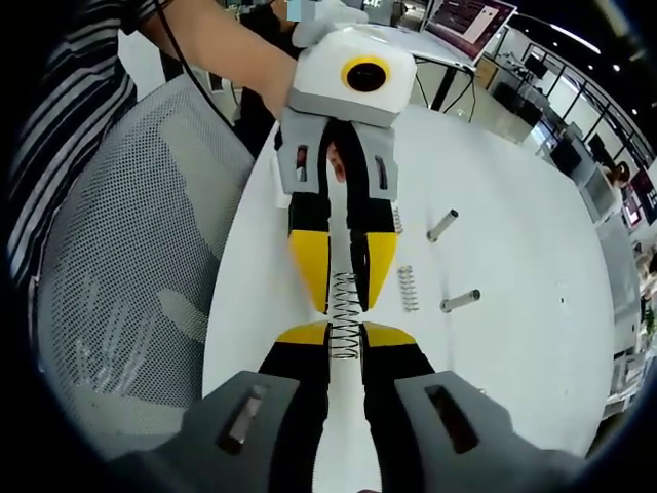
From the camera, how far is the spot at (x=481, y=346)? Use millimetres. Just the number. 205
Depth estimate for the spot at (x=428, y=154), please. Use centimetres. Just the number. 37.7
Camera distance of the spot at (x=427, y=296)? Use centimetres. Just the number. 23.4
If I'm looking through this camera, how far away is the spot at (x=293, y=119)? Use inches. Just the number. 5.0
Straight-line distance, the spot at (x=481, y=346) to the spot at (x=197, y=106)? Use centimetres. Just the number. 46.4
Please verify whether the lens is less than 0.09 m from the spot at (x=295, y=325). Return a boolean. False
